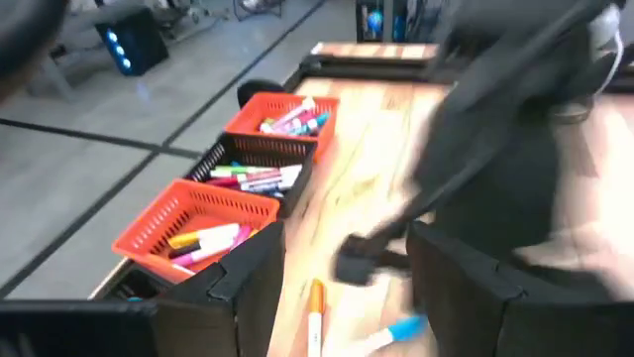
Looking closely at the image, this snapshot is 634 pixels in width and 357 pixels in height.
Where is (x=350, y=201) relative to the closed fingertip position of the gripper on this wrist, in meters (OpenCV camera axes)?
(0.031, 0.007, 0.312)

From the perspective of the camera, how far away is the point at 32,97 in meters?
2.989

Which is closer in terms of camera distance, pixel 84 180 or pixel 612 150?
pixel 612 150

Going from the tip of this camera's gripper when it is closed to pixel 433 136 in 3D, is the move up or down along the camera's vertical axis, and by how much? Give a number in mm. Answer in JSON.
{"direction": "up", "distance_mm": 40}

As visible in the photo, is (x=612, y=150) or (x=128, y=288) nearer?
(x=128, y=288)

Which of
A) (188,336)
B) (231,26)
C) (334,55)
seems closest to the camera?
(188,336)

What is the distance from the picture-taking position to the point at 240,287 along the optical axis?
0.063m

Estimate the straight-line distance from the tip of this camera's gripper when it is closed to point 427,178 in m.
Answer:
0.055

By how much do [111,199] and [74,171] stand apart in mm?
509

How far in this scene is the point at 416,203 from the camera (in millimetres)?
147

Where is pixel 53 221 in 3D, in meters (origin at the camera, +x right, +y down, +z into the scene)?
(-1.430, 0.216, 1.711)

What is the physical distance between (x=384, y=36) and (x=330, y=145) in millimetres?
1575

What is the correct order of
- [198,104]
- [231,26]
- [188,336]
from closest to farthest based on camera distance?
[188,336] < [198,104] < [231,26]

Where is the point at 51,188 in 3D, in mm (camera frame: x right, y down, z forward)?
(-1630, 45, 1929)

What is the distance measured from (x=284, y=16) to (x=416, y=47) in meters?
3.535

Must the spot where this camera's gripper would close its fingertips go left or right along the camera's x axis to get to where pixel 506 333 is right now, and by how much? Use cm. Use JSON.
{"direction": "right", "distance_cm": 2.5}

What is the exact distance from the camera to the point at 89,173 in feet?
6.565

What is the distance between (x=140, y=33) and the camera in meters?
2.981

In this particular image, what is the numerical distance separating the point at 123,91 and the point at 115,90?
0.107 m

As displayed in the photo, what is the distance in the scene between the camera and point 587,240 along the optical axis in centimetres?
33.7

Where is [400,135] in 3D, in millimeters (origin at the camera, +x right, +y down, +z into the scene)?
(130, -74, 512)

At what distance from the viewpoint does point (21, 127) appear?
2.584 meters

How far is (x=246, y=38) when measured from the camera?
3436mm

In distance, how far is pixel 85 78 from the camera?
3193mm

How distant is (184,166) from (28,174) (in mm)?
1101

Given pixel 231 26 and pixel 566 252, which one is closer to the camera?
pixel 566 252

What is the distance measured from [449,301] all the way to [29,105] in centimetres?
391.5
